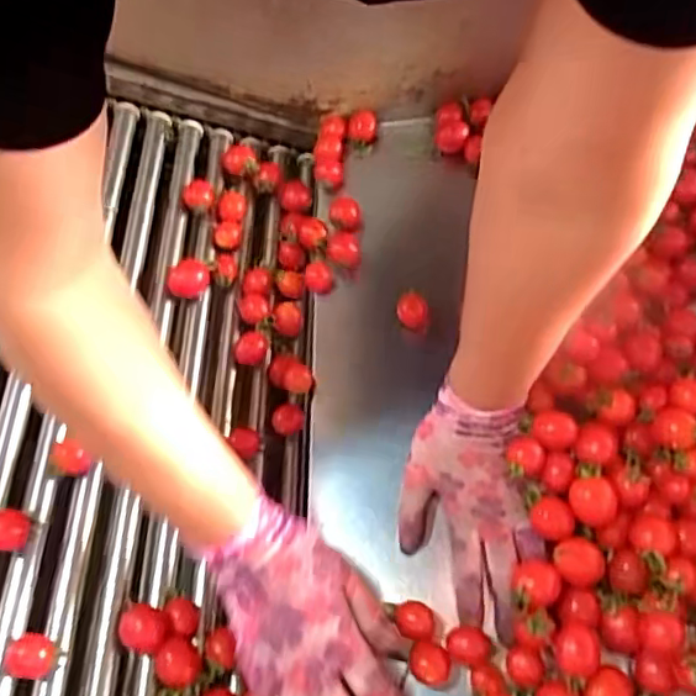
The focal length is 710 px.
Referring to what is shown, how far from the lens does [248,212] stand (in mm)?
671

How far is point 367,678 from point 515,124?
334 mm

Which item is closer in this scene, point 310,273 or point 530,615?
point 530,615

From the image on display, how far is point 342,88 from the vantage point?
0.674 m

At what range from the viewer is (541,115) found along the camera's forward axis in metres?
0.311

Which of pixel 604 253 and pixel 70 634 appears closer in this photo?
pixel 604 253

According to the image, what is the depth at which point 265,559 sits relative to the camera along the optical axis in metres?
0.449

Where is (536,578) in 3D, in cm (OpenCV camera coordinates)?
(12.1, 14.8, 46.8)

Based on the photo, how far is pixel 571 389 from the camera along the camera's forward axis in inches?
20.87

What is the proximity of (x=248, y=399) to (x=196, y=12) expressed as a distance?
0.337m

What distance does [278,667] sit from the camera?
0.444 m

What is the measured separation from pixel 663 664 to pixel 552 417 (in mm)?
164

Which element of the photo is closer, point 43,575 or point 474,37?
point 43,575

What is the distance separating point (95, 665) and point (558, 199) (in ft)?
1.363

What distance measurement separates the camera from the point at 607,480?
0.486 m

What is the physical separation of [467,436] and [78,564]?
0.290m

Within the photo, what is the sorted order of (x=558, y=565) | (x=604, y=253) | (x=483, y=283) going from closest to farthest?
1. (x=604, y=253)
2. (x=483, y=283)
3. (x=558, y=565)

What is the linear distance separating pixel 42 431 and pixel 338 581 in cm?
24.9

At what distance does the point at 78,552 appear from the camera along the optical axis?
0.500 m

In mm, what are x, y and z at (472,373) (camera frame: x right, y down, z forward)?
(84, 17, 487)

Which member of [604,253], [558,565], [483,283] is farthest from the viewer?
[558,565]

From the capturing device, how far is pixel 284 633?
44.4 centimetres

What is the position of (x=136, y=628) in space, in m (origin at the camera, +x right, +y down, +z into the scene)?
(-0.141, 0.186, 0.471)
